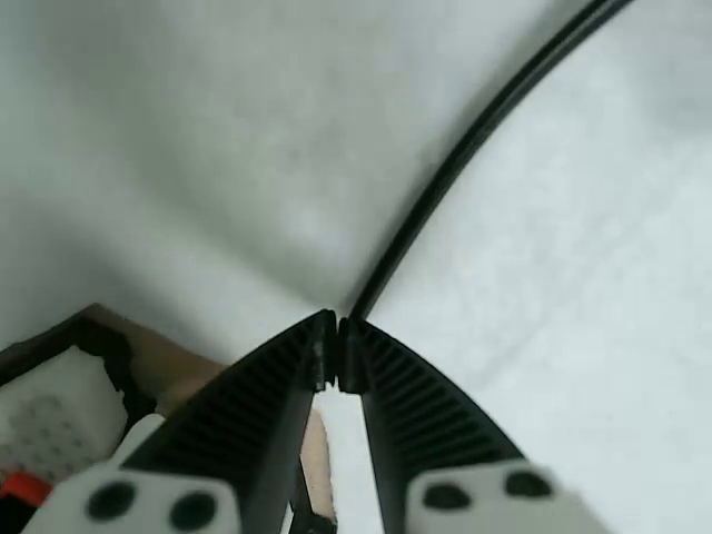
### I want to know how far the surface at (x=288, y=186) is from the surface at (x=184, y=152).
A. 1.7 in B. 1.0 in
B

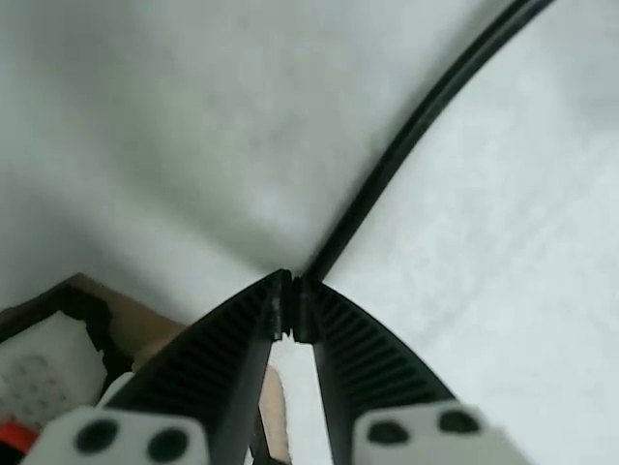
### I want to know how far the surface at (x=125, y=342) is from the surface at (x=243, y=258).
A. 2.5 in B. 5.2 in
A

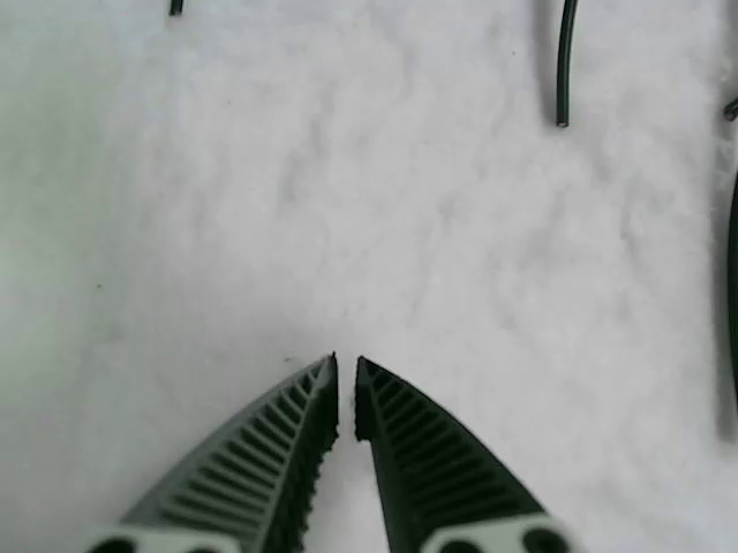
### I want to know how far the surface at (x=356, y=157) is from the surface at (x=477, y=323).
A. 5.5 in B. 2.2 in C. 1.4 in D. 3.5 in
B

